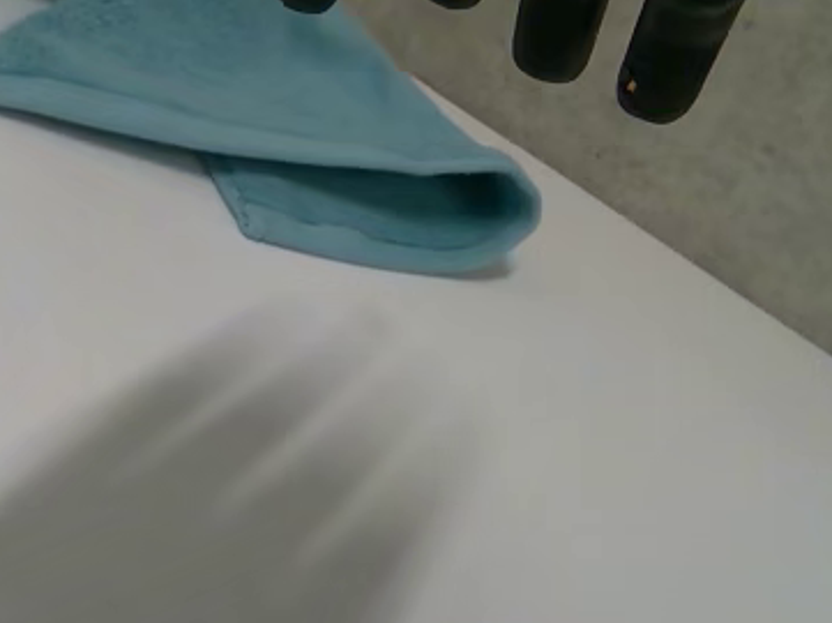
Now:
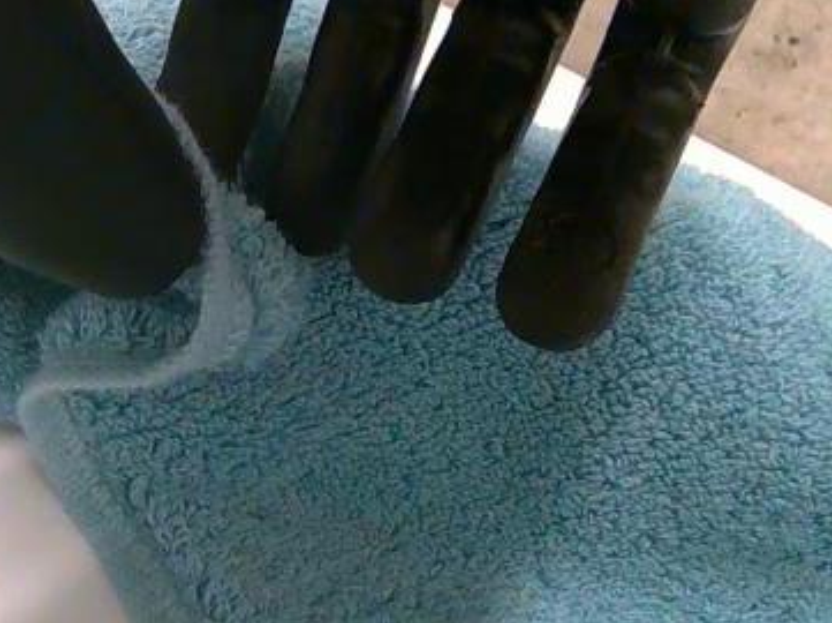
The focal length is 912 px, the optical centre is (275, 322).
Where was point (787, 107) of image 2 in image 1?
[641, 154]
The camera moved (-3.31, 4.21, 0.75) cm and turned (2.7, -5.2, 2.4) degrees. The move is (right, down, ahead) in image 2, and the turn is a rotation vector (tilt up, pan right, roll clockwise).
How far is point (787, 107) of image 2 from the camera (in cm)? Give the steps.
Match in image 1: (641, 154)
Lens distortion: small
Corrected for the turn = (641, 154) rotated by (-2.7, 5.2, -2.4) degrees = (731, 175)
Disparity in y = 175 − 107 = 68 px
Pixels from centre = 175 − 322 = -147 px
Depth = (focal length × move down − pixels from centre × move ahead) ÷ disparity = (912 × 4.21 − (-147) × 0.75) ÷ 68 = (3839.52 − (-110.25)) ÷ 68 = 3949.77 ÷ 68 = 58.1 cm
